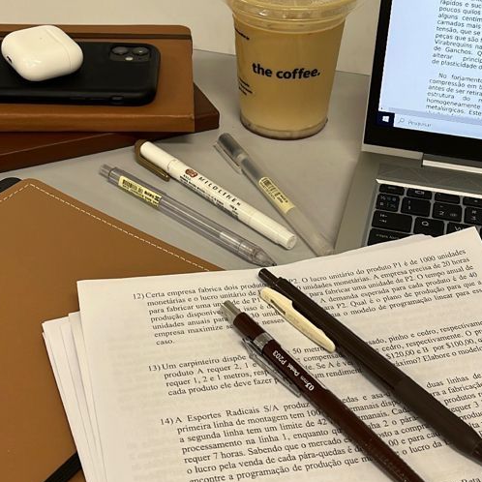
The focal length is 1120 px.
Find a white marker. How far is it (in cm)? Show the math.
Location: (219, 195)
Edge pixels: (139, 144), (294, 245)
Apparent size = √((294 − 139)² + (245 − 144)²) = 185 px
Actual size ≈ 10.6 cm
Distance from the camera = focal length × actual size ÷ apparent size = 1120 × 10.6 ÷ 185 = 64.2 cm
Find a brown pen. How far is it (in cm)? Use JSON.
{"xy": [332, 408], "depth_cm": 48.3}
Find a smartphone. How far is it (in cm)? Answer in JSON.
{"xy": [78, 86], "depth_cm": 67.2}
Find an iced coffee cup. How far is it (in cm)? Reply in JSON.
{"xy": [288, 37], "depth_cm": 67.1}
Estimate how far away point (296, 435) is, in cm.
47.8
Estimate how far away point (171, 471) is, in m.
0.462
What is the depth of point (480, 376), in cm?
50.4
